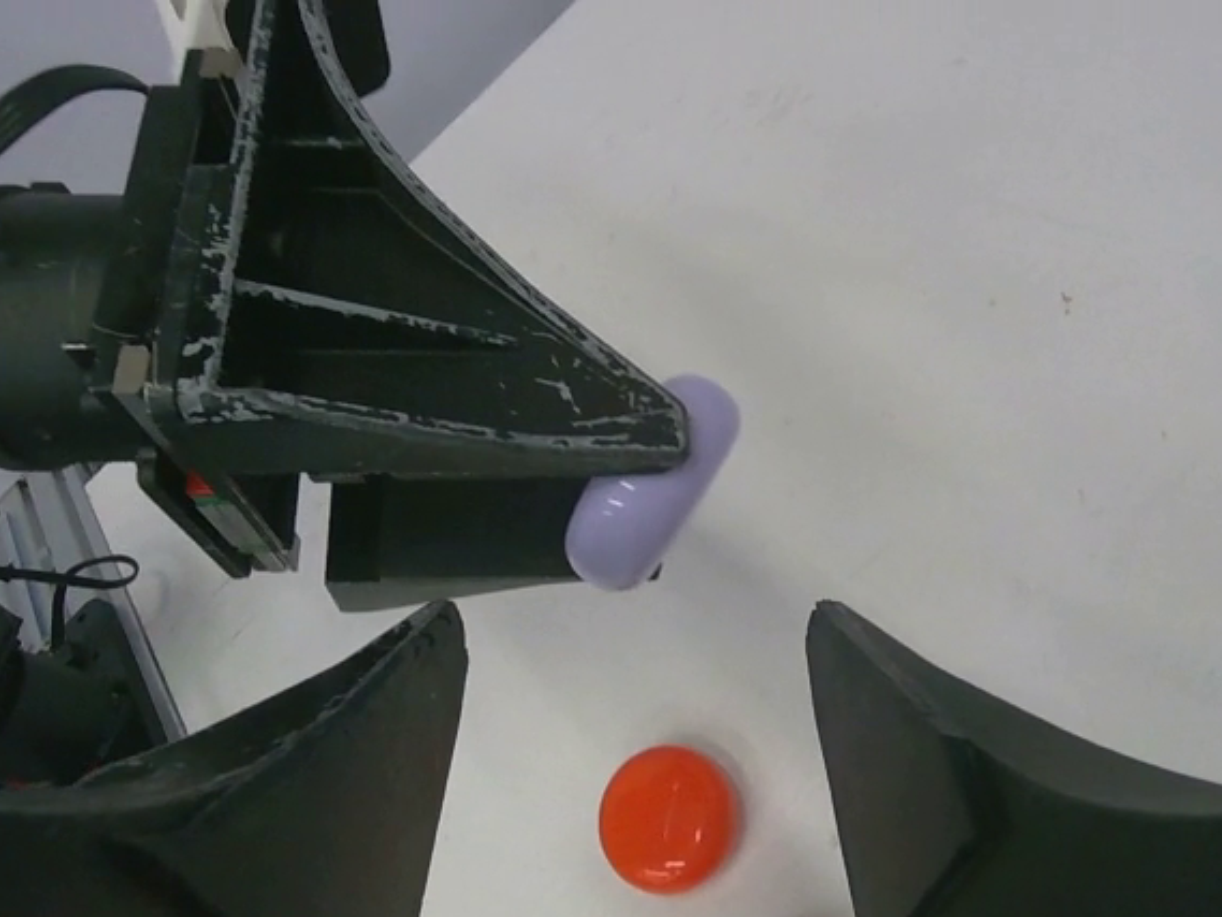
### How wide does the red disc at pixel (668, 810) measure in cm? Tell me briefly.
Around 5 cm across.

### Nearer to camera: the red disc at pixel (668, 810), or the lilac earbud at pixel (630, 516)? Tell me briefly.
the lilac earbud

